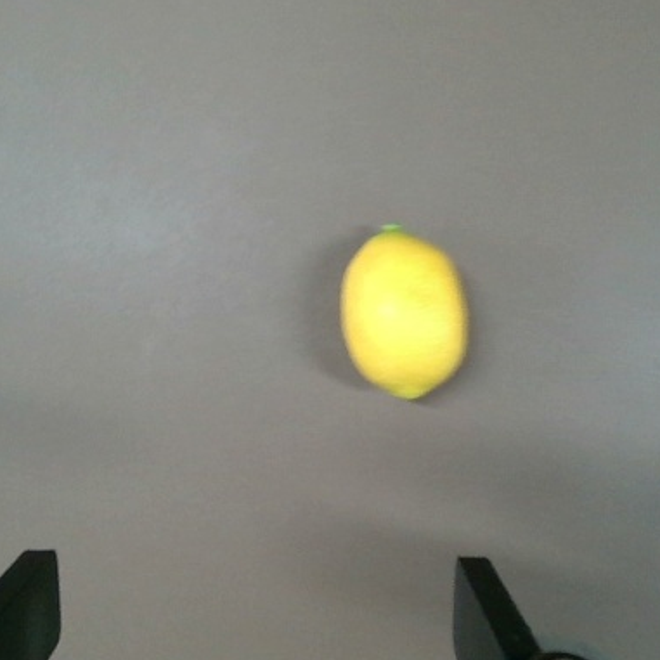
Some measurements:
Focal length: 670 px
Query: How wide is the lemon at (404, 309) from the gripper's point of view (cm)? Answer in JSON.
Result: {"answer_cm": 6.3}
